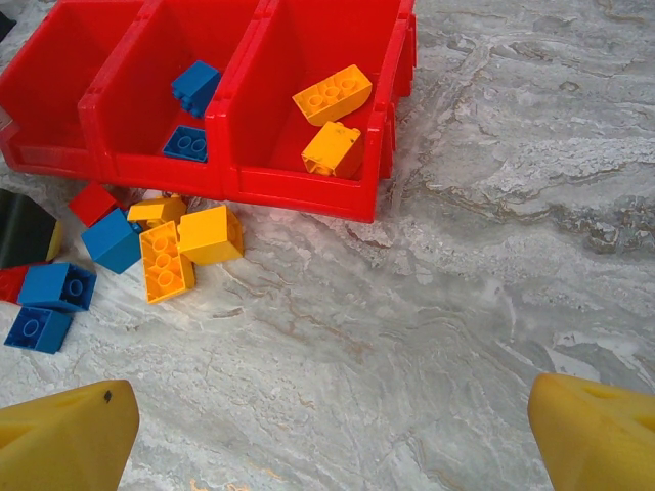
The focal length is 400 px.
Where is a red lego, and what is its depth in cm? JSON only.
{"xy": [94, 204], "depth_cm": 33.8}
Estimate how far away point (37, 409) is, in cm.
7.6
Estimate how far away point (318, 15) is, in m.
0.33
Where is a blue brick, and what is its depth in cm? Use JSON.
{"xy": [59, 286], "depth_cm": 30.9}
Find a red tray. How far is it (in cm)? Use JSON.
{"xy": [271, 48], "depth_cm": 32.4}
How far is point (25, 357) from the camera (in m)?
0.32
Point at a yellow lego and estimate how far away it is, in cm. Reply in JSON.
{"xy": [340, 94], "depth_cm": 34.2}
